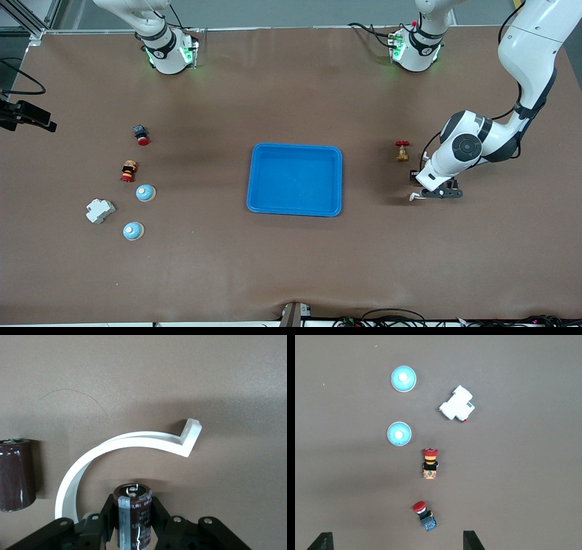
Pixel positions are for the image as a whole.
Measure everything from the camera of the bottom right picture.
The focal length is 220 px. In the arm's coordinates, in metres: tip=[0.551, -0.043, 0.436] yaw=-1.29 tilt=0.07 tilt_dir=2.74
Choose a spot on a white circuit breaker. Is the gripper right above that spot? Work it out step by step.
White circuit breaker: pixel (457, 404)
Where the gripper would land: (413, 450)
Offset right in the image ≈ 0.108 m
Offset up in the image ≈ 0.117 m
Image right, in the arm's axes = (cos(yaw), sin(yaw)) = (cos(-1.29), sin(-1.29)) = (0.277, -0.961)
Image up, in the arm's axes = (-sin(yaw), cos(yaw)) = (0.961, 0.277)
Move = offset right × image right + offset up × image up = 0.108 × (0.277, -0.961) + 0.117 × (0.961, 0.277) = (0.142, -0.071) m
Goal = tip + move = (0.551, -0.043) + (0.142, -0.071) = (0.693, -0.114) m
Distance to move = √(0.142² + (-0.071)²) = 0.159 m
Lined up (within 0.02 m)? 0.159 ≥ 0.02, so no
